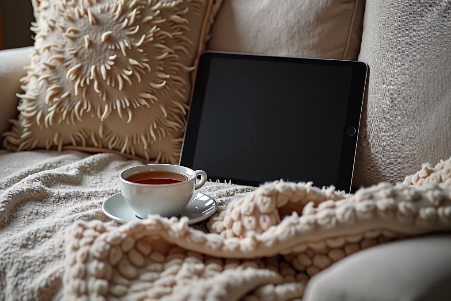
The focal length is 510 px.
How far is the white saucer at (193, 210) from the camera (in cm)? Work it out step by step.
Edges: (101, 209), (217, 206)
True size ≈ 19.0 cm
Apparent size = √((217 - 101)² + (209 - 206)²) = 116 px
Distance from the camera = focal length × true size / apparent size = 510 × 19.0 / 116 = 83.5 cm
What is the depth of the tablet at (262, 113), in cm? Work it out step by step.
Edges: (187, 116), (359, 128)
True size ≈ 36.0 cm
Apparent size = √((359 - 187)² + (128 - 116)²) = 172 px
Distance from the camera = focal length × true size / apparent size = 510 × 36.0 / 172 = 106.7 cm
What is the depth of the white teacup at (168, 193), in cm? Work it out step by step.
Edges: (120, 185), (206, 180)
True size ≈ 13.1 cm
Apparent size = √((206 - 120)² + (185 - 180)²) = 86 px
Distance from the camera = focal length × true size / apparent size = 510 × 13.1 / 86 = 77.7 cm
